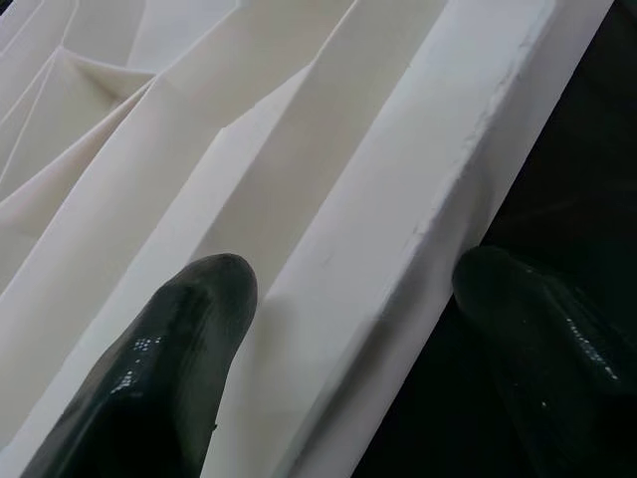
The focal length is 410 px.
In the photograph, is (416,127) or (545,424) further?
(416,127)

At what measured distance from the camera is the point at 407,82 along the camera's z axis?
11.8cm

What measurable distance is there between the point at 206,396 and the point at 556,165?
0.107 metres

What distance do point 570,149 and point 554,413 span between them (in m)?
0.078

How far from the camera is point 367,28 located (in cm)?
12.8

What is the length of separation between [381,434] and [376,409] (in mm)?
18

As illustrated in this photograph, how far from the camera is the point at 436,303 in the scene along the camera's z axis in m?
0.094

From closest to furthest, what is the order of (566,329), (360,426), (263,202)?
1. (566,329)
2. (360,426)
3. (263,202)

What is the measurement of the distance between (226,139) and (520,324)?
0.350ft

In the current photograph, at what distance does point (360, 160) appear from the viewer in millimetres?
116

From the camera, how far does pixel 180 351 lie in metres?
0.061

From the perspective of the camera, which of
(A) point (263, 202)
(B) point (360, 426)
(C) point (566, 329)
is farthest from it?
(A) point (263, 202)

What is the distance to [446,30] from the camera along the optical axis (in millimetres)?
115

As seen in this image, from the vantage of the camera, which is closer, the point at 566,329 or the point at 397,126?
the point at 566,329

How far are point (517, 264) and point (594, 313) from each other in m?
0.019

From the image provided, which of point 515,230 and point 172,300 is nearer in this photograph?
point 172,300

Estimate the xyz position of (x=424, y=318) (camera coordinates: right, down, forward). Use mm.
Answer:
(23, 18, 93)

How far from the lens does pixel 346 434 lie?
0.087m

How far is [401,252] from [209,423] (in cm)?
5.4

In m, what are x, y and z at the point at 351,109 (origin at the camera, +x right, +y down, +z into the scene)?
(0.009, -0.040, 0.127)

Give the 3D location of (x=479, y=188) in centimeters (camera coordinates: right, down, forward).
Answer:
(3.7, -1.1, 9.4)

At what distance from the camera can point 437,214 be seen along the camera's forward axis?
0.093 m

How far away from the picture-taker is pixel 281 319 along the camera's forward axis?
106 mm
